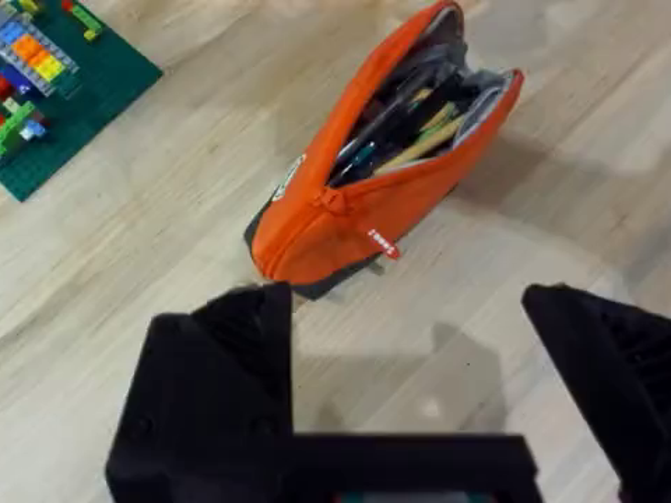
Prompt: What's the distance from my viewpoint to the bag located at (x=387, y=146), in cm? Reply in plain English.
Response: The camera depth at the bag located at (x=387, y=146) is 37.5 centimeters.

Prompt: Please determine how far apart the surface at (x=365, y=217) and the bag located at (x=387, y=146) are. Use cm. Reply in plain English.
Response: Between the surface at (x=365, y=217) and the bag located at (x=387, y=146), the distance is 7.7 centimeters.

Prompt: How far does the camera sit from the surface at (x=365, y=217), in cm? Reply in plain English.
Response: The camera is separated from the surface at (x=365, y=217) by 32.5 centimeters.

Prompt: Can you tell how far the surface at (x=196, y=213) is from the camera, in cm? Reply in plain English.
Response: In this image, the depth of the surface at (x=196, y=213) is roughly 39.8 centimeters.

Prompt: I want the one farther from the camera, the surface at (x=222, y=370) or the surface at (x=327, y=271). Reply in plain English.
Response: When the surface at (x=222, y=370) and the surface at (x=327, y=271) are compared by camera distance, the farther is the surface at (x=327, y=271).

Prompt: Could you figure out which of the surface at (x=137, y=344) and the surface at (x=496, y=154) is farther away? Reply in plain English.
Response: Between the surface at (x=137, y=344) and the surface at (x=496, y=154), the more distant from the lens is the surface at (x=496, y=154).

